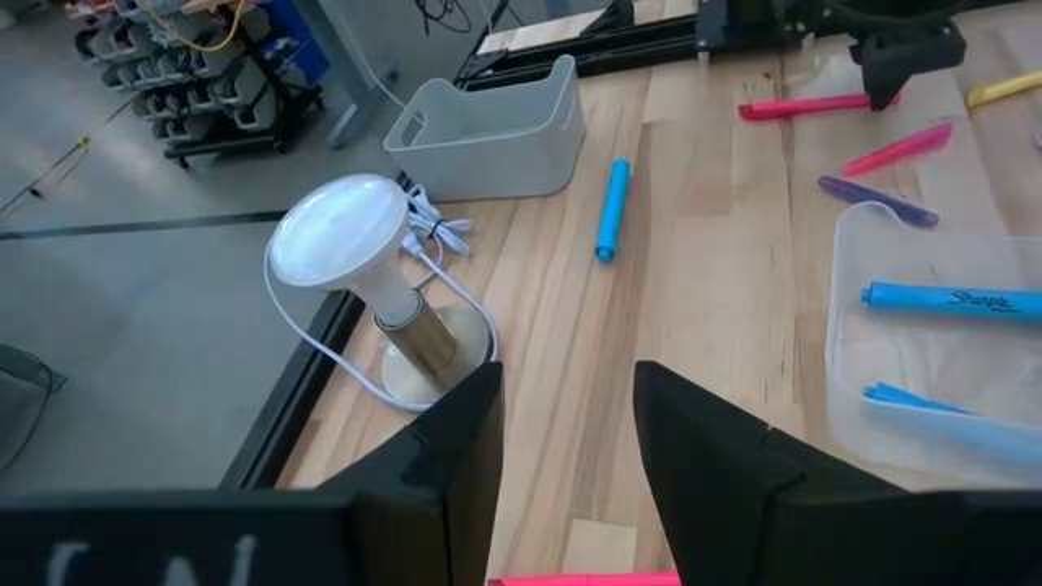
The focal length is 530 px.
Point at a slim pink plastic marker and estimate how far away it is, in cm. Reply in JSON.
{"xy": [932, 139], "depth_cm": 42.7}
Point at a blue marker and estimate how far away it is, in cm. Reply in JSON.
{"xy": [612, 210], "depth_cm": 47.6}
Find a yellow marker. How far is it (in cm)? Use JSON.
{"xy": [982, 95], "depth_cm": 43.4}
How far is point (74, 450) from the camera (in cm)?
190.6
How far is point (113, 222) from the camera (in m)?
3.077
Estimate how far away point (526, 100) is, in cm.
60.5
